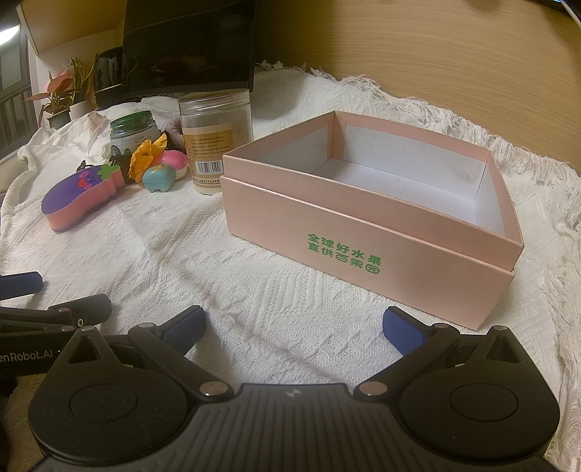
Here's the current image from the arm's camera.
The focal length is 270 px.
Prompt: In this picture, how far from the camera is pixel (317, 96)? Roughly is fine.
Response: Somewhere near 36 centimeters.

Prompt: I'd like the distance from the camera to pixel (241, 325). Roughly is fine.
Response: Approximately 15 centimeters.

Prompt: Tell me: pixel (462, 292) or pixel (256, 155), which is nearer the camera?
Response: Pixel (462, 292), it seems.

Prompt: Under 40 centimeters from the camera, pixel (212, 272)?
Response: yes

